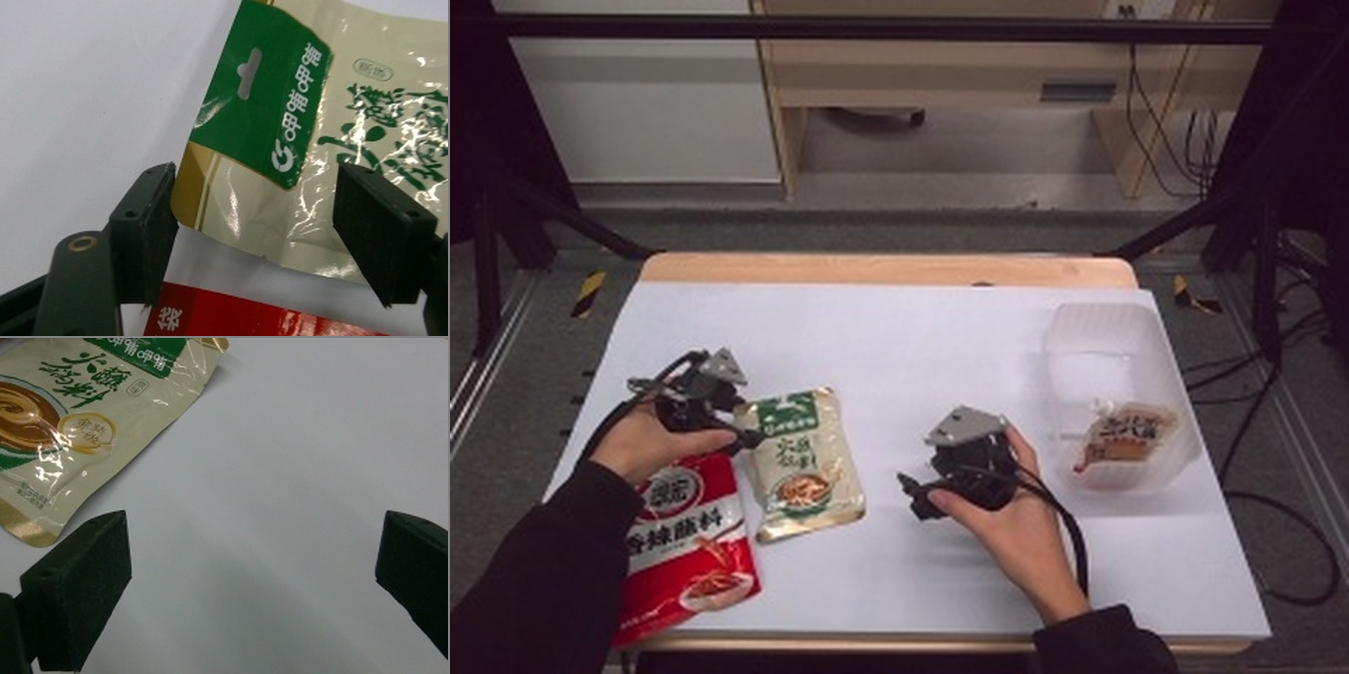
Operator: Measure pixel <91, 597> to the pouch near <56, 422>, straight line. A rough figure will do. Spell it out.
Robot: one hundred twenty-eight millimetres
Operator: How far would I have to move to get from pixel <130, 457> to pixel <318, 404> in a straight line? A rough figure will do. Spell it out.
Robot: one hundred thirty-six millimetres
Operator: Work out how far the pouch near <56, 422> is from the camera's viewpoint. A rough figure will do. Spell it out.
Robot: one hundred sixty-four millimetres
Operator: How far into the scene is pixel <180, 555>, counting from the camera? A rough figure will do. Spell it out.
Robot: one hundred forty-six millimetres
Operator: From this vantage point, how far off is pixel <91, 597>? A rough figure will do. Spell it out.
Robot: seventy-one millimetres
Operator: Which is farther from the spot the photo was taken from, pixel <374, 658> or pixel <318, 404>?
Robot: pixel <318, 404>
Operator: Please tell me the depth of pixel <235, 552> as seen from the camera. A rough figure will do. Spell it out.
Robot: one hundred fifty millimetres
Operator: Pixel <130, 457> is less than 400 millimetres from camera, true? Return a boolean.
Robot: true
